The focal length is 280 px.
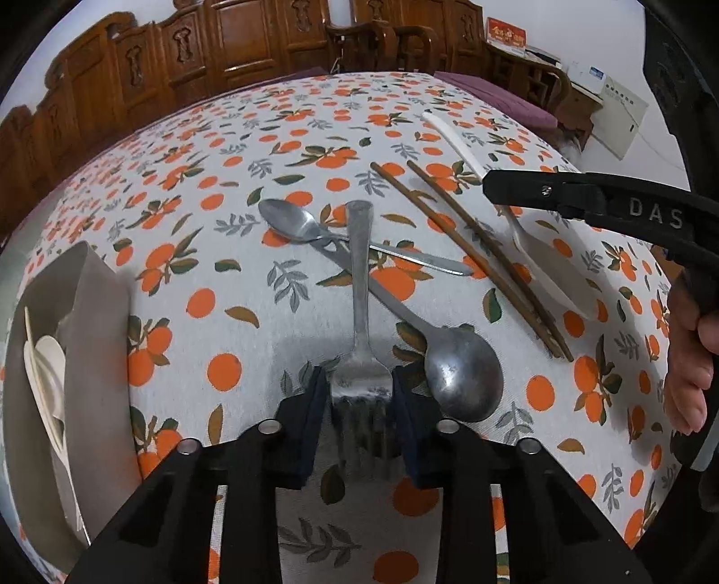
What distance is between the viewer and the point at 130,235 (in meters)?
0.186

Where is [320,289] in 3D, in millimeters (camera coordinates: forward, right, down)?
(158, -22, -9)

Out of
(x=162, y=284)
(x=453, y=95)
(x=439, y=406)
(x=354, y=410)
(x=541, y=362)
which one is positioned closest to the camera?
(x=439, y=406)

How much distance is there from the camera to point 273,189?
20.5cm

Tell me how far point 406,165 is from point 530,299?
15.8 cm

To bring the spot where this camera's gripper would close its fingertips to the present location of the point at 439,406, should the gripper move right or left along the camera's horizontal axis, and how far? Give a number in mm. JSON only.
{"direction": "right", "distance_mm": 29}

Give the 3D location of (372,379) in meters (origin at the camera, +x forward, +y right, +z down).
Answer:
(0.117, 0.006, 0.032)

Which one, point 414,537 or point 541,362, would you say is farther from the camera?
point 541,362

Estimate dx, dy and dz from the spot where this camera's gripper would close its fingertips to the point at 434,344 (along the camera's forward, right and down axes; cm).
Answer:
(0.3, 3.8, -1.5)

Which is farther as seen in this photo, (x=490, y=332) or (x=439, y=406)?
(x=490, y=332)

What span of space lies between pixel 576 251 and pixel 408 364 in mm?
187

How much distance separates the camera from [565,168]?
26.6 centimetres

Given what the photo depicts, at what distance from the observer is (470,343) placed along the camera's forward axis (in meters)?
0.132

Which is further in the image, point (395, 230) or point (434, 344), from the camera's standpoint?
point (395, 230)

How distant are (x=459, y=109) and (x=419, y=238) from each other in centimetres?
32.0

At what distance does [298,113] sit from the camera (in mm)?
296

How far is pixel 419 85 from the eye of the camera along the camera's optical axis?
0.399 m

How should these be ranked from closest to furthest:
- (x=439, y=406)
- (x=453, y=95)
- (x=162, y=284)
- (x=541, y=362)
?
(x=439, y=406), (x=541, y=362), (x=162, y=284), (x=453, y=95)

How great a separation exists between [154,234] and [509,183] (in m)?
0.259

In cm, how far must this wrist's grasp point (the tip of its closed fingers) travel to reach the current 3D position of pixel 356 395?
1.8

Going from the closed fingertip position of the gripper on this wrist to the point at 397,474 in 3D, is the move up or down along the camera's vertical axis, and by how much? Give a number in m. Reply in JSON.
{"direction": "down", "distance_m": 0.042}

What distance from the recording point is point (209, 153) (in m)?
0.250

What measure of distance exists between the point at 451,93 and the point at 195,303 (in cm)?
53.5

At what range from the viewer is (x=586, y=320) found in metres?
0.149

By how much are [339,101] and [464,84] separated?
796 mm

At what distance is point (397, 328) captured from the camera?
0.146 meters

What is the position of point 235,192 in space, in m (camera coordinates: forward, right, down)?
(0.206, -0.106, -0.097)
